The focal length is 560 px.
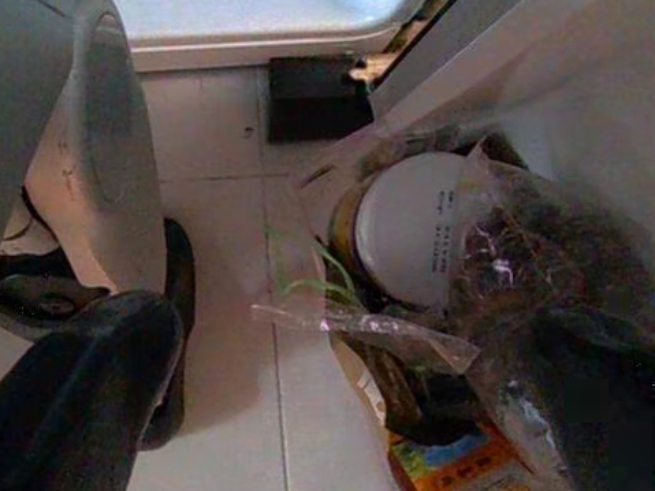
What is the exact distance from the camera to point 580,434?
3.37 inches

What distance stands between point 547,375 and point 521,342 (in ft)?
0.034

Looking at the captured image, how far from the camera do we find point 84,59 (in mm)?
158

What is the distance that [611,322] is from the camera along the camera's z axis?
0.087 meters

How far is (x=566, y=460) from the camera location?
91mm

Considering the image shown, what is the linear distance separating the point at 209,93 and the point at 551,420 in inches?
19.14

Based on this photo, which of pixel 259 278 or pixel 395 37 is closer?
pixel 395 37

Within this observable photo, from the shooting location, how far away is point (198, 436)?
506 mm

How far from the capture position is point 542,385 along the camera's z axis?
9.5 cm

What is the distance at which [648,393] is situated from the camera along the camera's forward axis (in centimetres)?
7.1

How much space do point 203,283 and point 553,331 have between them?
18.14 inches

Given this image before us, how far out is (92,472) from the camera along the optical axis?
6.6 cm

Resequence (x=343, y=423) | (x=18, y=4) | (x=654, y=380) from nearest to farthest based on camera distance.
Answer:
1. (x=654, y=380)
2. (x=18, y=4)
3. (x=343, y=423)

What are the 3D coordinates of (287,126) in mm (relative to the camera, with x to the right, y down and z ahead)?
(-37, -110, 517)

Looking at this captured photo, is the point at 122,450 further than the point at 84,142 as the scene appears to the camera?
No

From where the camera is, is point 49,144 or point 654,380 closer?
point 654,380

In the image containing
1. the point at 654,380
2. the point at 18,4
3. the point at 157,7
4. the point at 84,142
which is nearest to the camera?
the point at 654,380

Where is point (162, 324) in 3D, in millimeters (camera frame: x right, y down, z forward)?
(-28, 14, 93)

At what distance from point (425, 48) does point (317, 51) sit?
0.135 m

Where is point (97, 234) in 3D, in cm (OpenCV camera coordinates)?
(-7.5, -0.3, 17.7)

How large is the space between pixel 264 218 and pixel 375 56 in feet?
0.595

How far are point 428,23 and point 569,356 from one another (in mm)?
301

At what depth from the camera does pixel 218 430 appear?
1.666 ft
